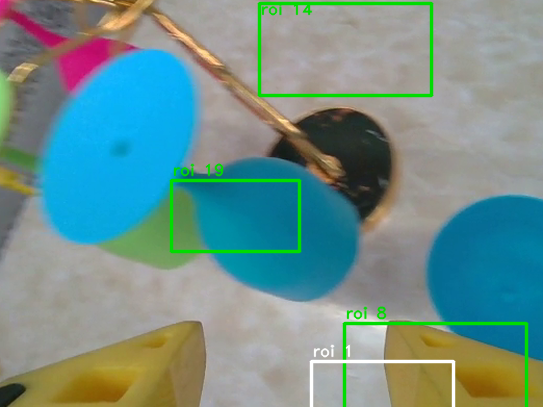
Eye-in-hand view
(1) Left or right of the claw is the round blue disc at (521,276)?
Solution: Easy: right.
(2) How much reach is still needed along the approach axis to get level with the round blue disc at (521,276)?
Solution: That'd be 4.4 inches.
